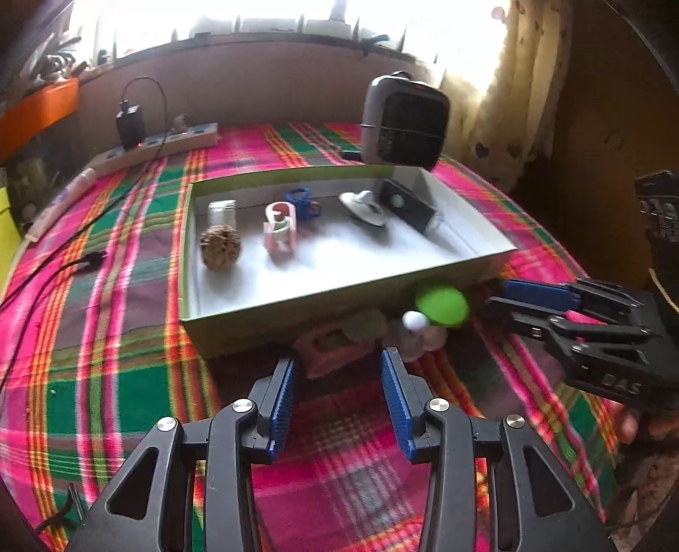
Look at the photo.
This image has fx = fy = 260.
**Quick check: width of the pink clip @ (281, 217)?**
24 millimeters.

